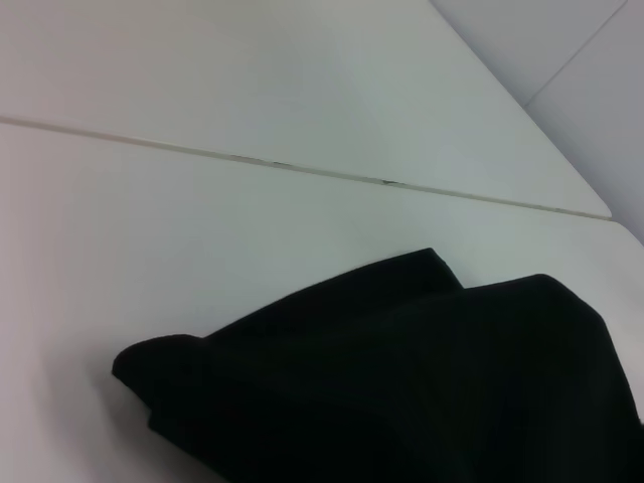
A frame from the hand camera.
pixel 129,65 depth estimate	14.0 in
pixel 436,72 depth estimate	28.6 in
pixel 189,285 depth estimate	10.6 in
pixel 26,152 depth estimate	10.4 in
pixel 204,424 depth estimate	8.3 in
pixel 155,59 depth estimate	14.8 in
